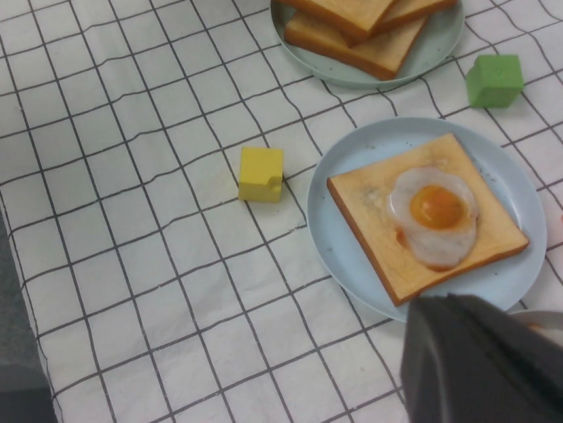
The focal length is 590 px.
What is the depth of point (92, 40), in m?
0.627
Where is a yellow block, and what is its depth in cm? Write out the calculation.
Location: (261, 160)
Endpoints: (259, 201), (263, 147)
Apparent size = sqrt((263 - 259)**2 + (201 - 147)**2) = 54 px
Real size ~ 4.6 cm
Distance = focal length * real size / apparent size = 590 * 4.6 / 54 = 50.3 cm
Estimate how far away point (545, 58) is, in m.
0.574
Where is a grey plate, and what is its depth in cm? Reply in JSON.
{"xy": [439, 37], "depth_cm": 58.9}
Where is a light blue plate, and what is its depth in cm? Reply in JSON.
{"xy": [500, 281], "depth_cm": 47.0}
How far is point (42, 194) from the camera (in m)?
0.540
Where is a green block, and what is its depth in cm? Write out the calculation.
Location: (494, 76)
Endpoints: (494, 55), (494, 107)
Apparent size = 107 - 55 = 52 px
Real size ~ 4.6 cm
Distance = focal length * real size / apparent size = 590 * 4.6 / 52 = 52.2 cm
